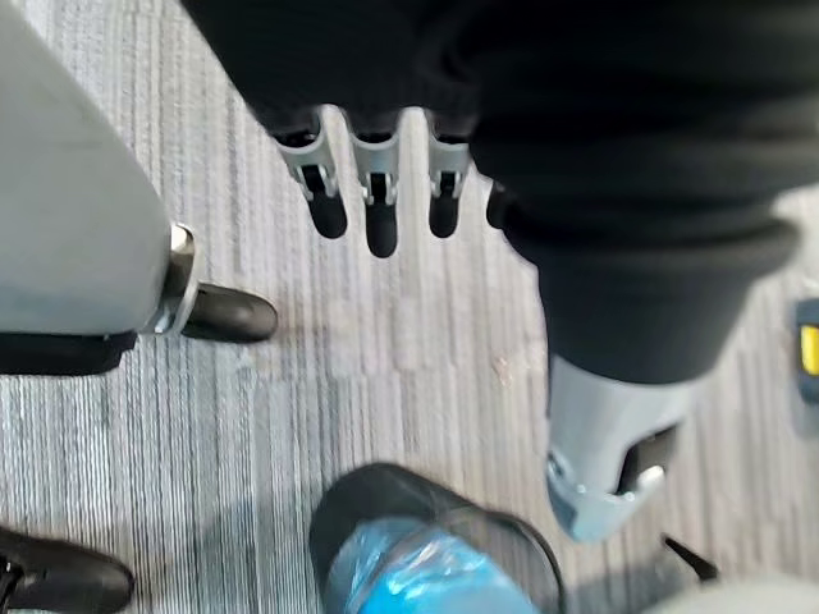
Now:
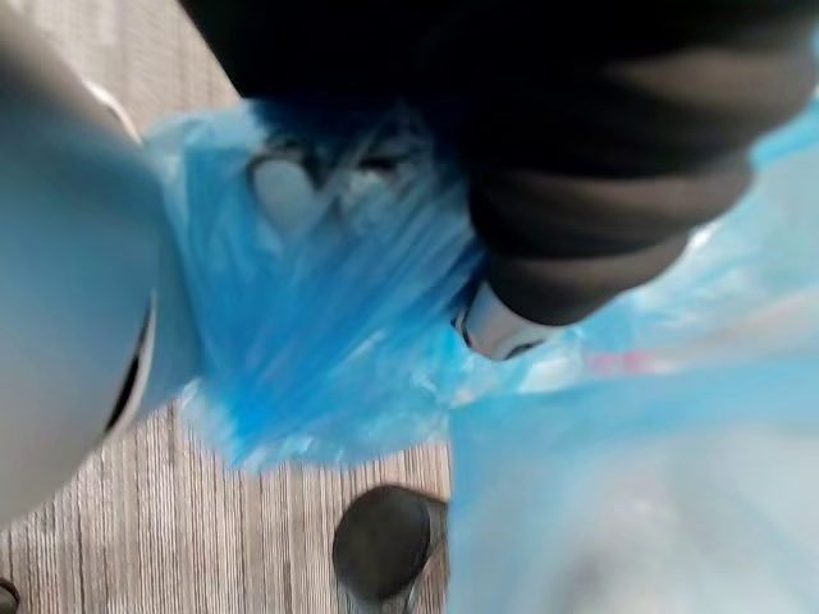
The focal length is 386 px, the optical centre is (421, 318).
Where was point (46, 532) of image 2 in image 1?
out of view
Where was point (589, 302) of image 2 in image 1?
on the gripper
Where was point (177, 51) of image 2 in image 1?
out of view
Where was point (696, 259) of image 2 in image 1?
out of view
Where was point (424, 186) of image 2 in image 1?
out of view
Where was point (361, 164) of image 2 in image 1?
out of view
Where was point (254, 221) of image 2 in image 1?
out of view
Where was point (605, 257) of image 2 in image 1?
on the gripper
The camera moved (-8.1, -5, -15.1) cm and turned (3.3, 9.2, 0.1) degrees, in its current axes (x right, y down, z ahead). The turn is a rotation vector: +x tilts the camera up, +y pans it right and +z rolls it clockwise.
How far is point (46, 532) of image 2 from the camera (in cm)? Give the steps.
Same point in image 1: out of view, so can't triangulate
Estimated depth ≈ 42.6 cm
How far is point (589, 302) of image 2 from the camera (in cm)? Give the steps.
Same point in image 1: it moves with the camera, so can't triangulate
Estimated depth ≈ 7.7 cm
